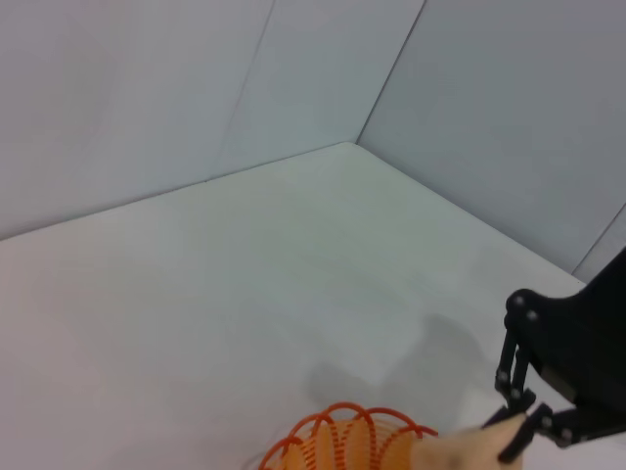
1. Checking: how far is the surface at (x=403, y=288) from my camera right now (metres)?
0.632 metres
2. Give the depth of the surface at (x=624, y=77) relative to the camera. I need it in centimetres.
75.9 centimetres
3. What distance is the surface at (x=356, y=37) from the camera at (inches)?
28.6 inches
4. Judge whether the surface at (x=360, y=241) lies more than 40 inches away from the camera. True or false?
false
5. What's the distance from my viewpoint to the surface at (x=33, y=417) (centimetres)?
33.9 centimetres
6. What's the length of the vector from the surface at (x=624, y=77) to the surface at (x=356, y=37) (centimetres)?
34.4 centimetres
